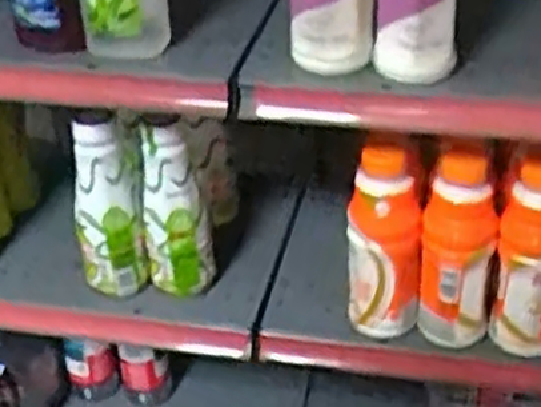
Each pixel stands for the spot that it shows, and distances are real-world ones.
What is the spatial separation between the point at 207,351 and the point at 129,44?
32.8 cm

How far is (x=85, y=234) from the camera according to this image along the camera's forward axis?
927 millimetres

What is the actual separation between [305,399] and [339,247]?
0.286 m

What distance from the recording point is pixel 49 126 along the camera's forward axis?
1.189m

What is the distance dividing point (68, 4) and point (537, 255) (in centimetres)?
46.5

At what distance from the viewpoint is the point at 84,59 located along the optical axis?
803 mm

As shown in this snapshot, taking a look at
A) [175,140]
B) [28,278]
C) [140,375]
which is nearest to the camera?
[175,140]

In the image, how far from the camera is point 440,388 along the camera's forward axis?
1116 millimetres

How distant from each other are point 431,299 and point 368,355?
91mm

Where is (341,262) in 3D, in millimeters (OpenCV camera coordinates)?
(81, 66, 1028)

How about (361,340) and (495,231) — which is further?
(361,340)

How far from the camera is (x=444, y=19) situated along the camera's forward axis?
690 mm

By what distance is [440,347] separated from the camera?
2.848 feet

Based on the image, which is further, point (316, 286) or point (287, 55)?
point (316, 286)

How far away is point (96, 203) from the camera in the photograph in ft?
2.970

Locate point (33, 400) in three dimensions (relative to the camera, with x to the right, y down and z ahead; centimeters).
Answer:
(-30.7, 25.6, 121.5)

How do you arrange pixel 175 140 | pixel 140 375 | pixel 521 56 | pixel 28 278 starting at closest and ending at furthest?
1. pixel 521 56
2. pixel 175 140
3. pixel 28 278
4. pixel 140 375

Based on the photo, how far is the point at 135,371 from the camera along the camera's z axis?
49.61 inches

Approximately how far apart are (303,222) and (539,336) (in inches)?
12.30

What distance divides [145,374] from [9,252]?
0.984 feet

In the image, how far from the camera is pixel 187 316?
3.070ft

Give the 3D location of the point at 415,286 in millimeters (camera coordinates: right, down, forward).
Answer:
(136, 78, 856)
